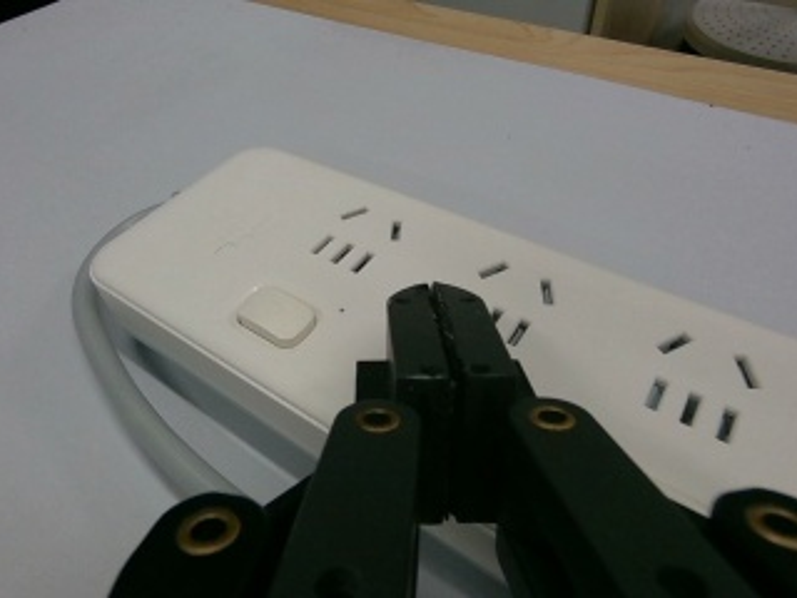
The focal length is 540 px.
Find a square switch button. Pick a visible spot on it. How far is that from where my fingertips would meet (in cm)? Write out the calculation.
Where the fingertips would meet: pixel (425, 340), depth ≈ 11.2 cm
Square switch button: pixel (275, 310), depth ≈ 12.2 cm
Forward = object depth - fingertip depth = 12.2 - 11.2 = 1.0 cm
Right of the fingertips ≈ -3.3 cm
Down from the fingertips ≈ -0.6 cm
Distance = √(forward² + right² + down²) = √(1.0² + (-3.3)² + (-0.6)²) = 3.5 cm
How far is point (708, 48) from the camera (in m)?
1.386
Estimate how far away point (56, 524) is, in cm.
12.3
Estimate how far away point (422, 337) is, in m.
0.088
